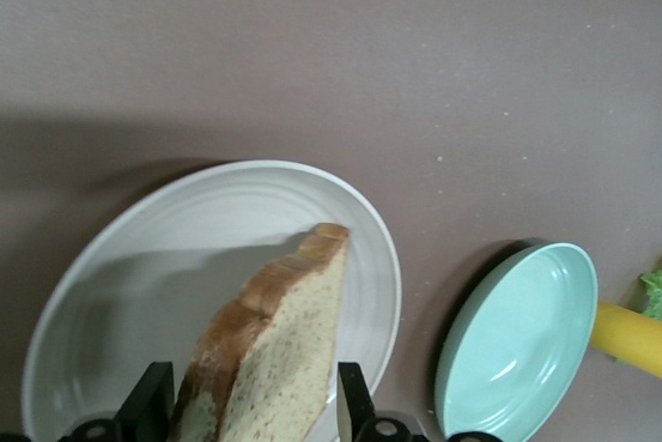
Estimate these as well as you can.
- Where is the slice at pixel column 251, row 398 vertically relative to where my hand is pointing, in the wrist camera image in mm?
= down 3
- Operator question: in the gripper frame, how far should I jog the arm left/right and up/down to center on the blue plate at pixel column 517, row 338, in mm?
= right 219, then down 76
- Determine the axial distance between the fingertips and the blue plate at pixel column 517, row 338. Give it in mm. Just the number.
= 244
